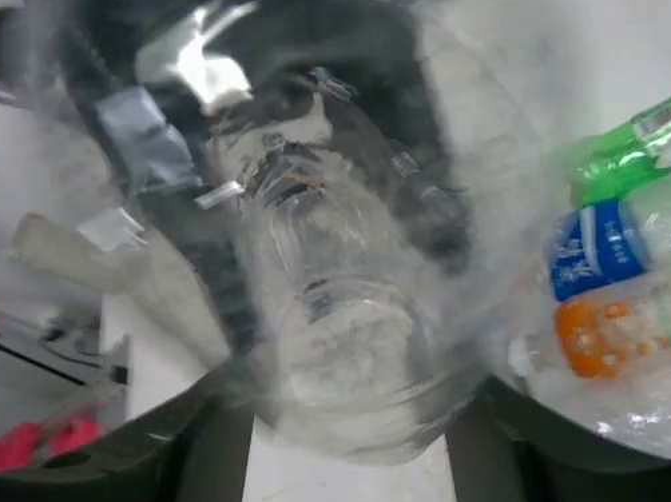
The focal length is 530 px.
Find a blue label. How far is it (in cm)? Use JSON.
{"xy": [602, 250], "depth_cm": 37.3}
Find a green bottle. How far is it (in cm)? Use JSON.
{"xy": [612, 163], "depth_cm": 39.9}
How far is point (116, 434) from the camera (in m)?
0.085
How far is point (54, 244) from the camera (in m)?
0.858
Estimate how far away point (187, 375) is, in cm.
73.7
